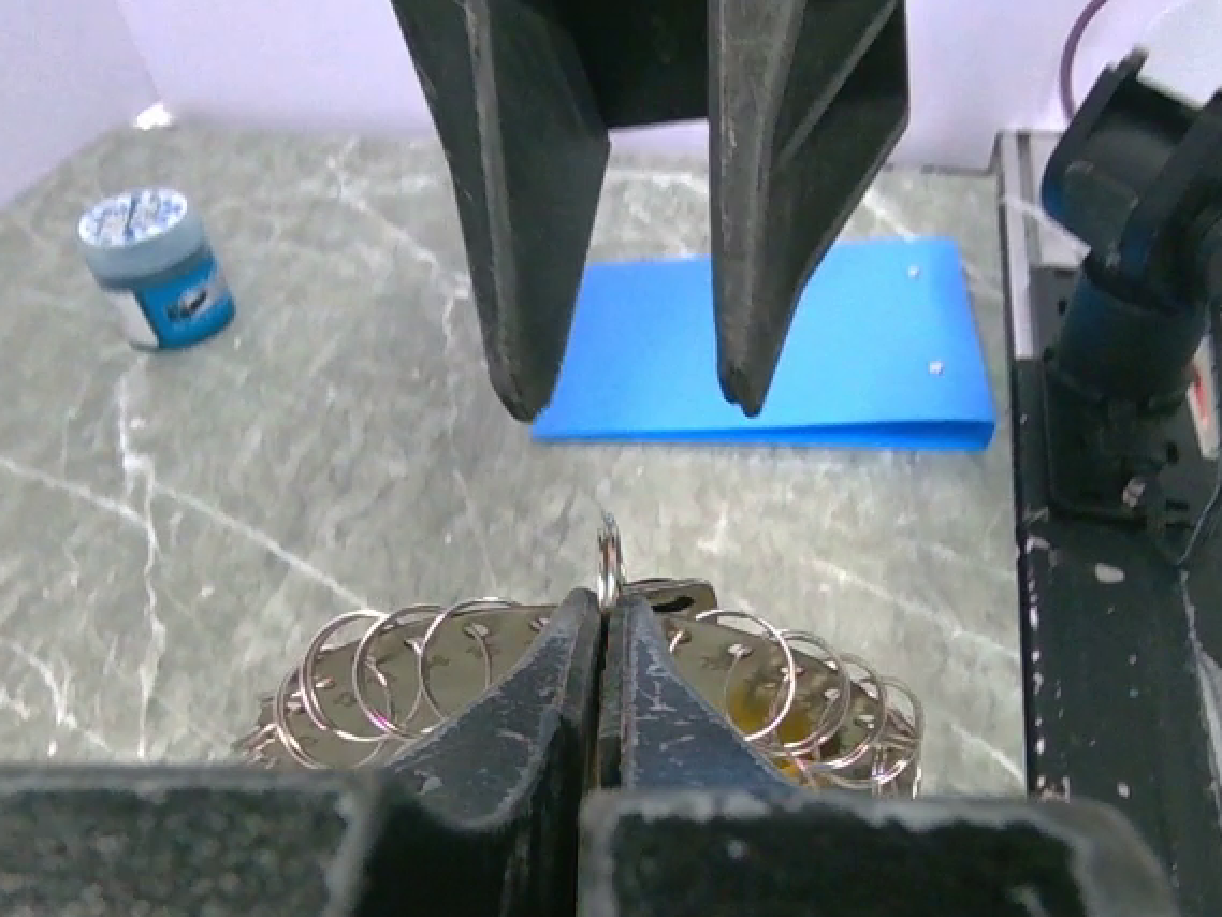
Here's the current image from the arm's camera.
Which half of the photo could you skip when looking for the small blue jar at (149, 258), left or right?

Right

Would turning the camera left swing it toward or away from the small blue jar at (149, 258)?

Toward

